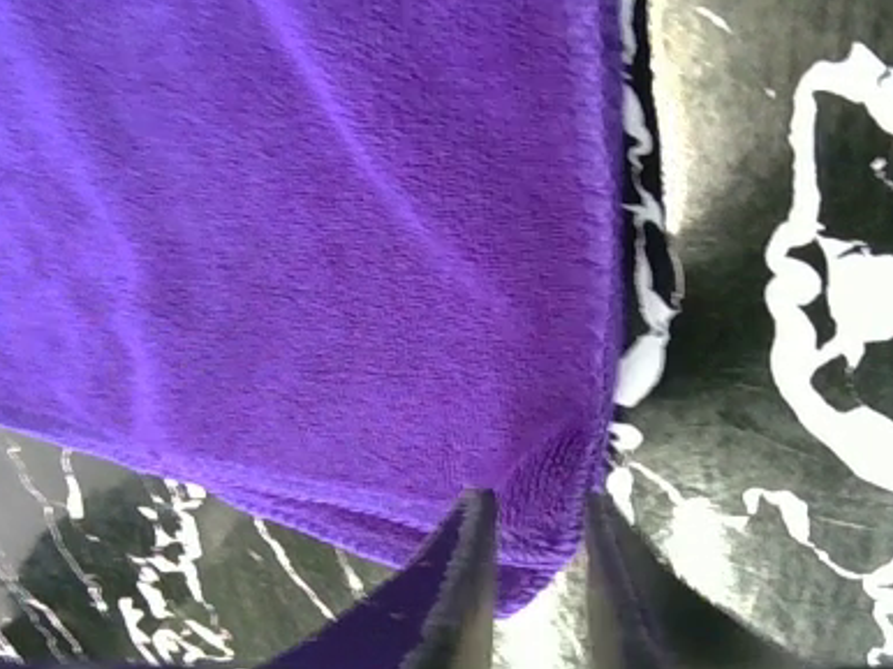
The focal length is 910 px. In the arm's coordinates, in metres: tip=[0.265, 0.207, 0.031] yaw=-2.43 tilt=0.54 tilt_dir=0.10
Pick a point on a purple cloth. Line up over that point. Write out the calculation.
Purple cloth: at (211, 137)
Going straight down, the gripper lands at: (560, 484)
Offset right in the picture ≈ -0.066 m
Offset up in the picture ≈ 0.052 m
Picture right, in the arm's axes = (cos(yaw), sin(yaw)) = (cos(-2.43), sin(-2.43)) = (-0.757, -0.653)
Picture up, in the arm's axes = (-sin(yaw), cos(yaw)) = (0.653, -0.757)
Move = offset right × picture right + offset up × picture up = -0.066 × (-0.757, -0.653) + 0.052 × (0.653, -0.757) = (0.084, 0.004) m
Goal = tip + move = (0.265, 0.207) + (0.084, 0.004) = (0.349, 0.211) m
Length of the move = √(0.084² + 0.004²) = 0.084 m
Lined up to begin with (within 0.02 m)? 0.084 ≥ 0.02, so no
